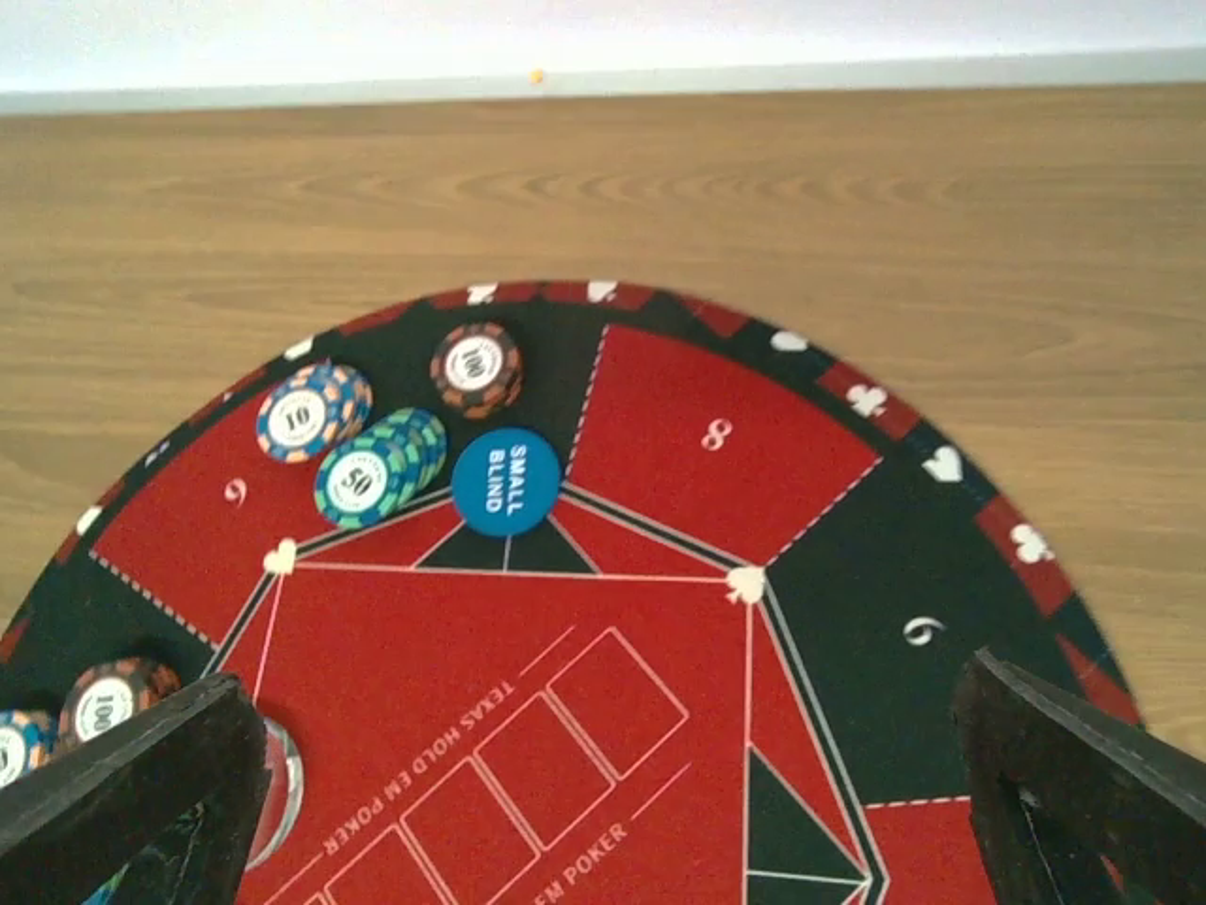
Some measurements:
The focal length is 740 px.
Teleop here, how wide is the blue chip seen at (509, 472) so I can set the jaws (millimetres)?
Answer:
47 mm
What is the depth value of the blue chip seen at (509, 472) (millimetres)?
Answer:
322 mm
